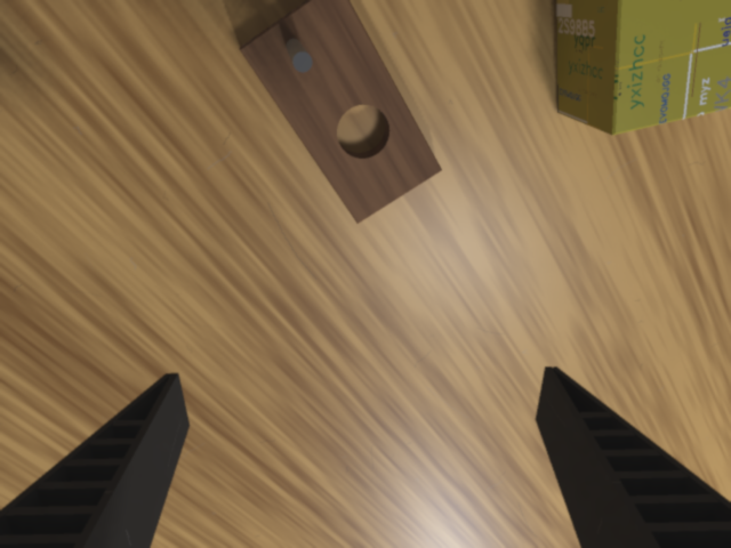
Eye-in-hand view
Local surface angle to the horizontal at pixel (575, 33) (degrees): 90
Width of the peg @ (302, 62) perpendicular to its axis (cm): 0.6
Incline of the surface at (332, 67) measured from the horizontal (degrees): 0
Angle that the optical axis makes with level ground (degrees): 61
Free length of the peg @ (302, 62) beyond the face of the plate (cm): 5.0
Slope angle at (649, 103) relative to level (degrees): 0
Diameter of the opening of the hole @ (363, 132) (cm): 2.2
